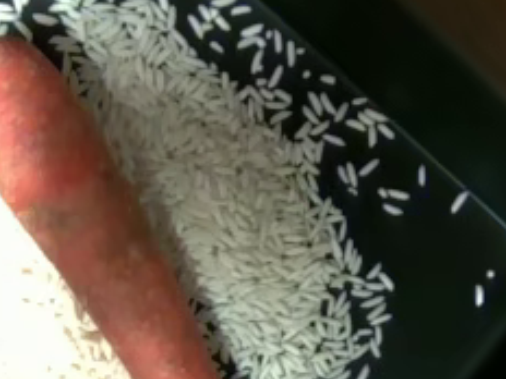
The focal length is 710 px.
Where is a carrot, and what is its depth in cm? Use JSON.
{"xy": [31, 133], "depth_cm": 15.8}
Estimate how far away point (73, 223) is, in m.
0.164
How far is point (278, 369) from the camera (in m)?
0.207
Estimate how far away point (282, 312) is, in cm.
20.4
